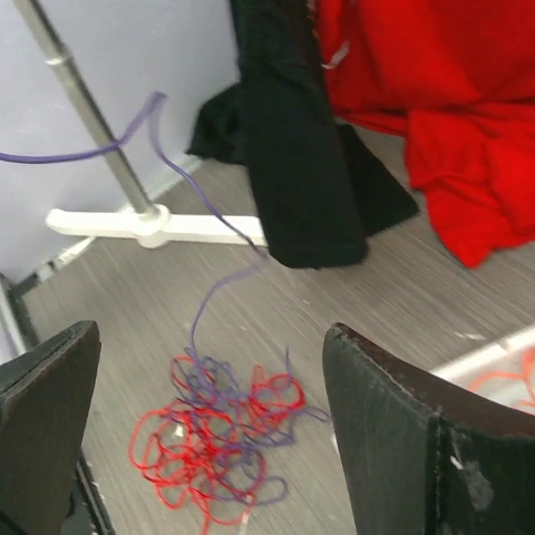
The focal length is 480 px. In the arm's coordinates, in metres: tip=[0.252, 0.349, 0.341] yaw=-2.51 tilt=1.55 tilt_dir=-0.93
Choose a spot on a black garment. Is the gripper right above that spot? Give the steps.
Black garment: pixel (329, 195)
Going straight down, the gripper lands at: (344, 532)
Offset right in the image ≈ 0.045 m (as if seen from straight overhead; perspective puts the point's pixel left of the landing spot)
Offset up in the image ≈ 0.188 m
Image right, in the arm's axes = (cos(yaw), sin(yaw)) = (cos(-2.51), sin(-2.51)) = (-0.807, -0.590)
Image up, in the arm's axes = (-sin(yaw), cos(yaw)) = (0.590, -0.807)
Move = offset right × image right + offset up × image up = 0.045 × (-0.807, -0.590) + 0.188 × (0.590, -0.807) = (0.075, -0.178) m
Target = tip + move = (0.252, 0.349) + (0.075, -0.178) = (0.327, 0.171) m
Length of the move = √(0.075² + (-0.178)²) = 0.193 m
Lined up (within 0.02 m)? 0.193 ≥ 0.02, so no
